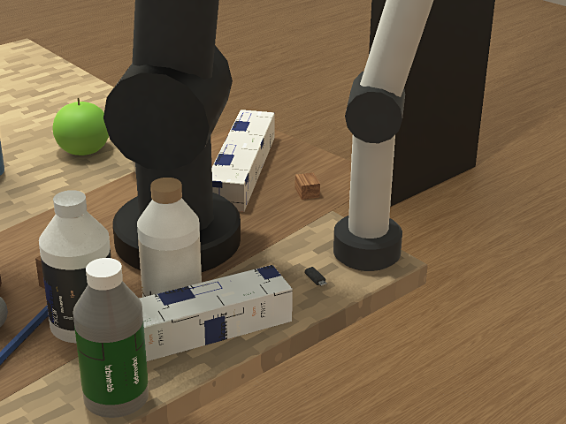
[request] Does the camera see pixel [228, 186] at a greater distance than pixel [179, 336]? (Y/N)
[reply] Y
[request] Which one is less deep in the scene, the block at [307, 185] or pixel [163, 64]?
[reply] pixel [163, 64]
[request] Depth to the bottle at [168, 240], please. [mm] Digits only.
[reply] 995
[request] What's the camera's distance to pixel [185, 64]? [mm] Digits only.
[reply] 1014
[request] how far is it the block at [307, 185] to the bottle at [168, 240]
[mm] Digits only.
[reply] 296
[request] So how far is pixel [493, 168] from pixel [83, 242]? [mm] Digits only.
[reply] 1938
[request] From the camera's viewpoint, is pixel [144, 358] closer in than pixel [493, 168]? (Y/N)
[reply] Y
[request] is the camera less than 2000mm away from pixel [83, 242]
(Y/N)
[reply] Y
